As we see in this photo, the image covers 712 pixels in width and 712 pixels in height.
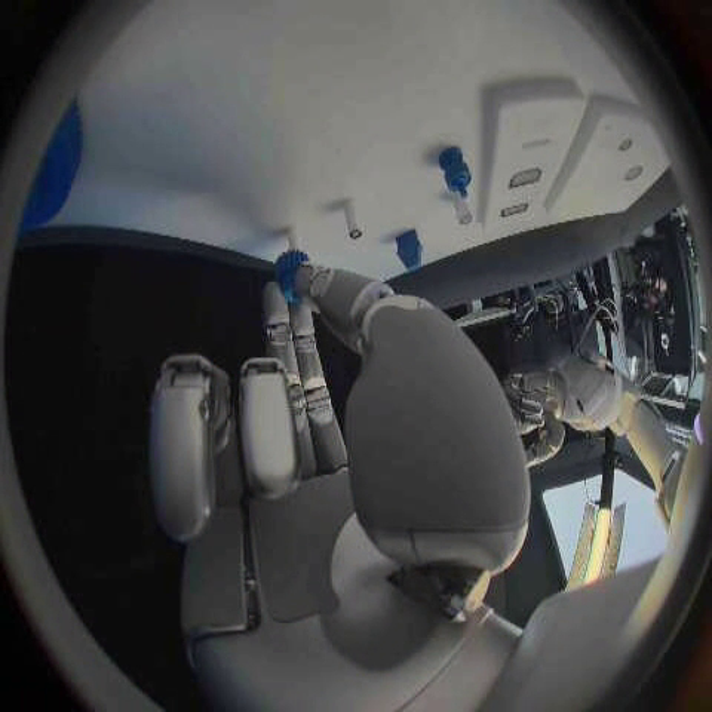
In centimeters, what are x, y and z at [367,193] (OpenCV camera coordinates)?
(0.9, -7.7, 10.3)

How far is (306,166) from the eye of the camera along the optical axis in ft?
0.251

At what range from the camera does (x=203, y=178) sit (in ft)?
0.200

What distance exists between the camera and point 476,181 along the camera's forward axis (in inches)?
3.73

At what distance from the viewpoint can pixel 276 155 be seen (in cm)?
6.6

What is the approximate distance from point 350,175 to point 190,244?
10.2 cm

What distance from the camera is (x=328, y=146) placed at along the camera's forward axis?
69mm

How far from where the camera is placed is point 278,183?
0.081 meters

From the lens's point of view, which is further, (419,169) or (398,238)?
(398,238)

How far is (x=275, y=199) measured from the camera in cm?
9.0

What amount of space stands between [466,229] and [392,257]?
0.252 ft

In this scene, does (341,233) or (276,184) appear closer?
(276,184)

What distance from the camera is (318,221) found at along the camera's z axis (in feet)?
0.387

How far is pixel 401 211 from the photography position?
12.4 cm

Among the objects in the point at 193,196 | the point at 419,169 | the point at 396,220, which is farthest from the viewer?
the point at 396,220

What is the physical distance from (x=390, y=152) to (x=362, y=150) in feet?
0.047

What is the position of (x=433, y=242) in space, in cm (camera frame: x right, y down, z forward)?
(8.0, -8.9, 17.4)

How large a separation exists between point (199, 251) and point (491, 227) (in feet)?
0.772

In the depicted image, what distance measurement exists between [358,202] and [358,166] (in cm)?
2.6

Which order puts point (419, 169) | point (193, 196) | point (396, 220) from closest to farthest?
point (193, 196) < point (419, 169) < point (396, 220)

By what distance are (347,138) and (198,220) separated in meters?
0.085

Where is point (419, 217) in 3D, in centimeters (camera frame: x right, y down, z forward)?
(5.1, -8.4, 13.3)

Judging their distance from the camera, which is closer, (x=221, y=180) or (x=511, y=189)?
(x=221, y=180)
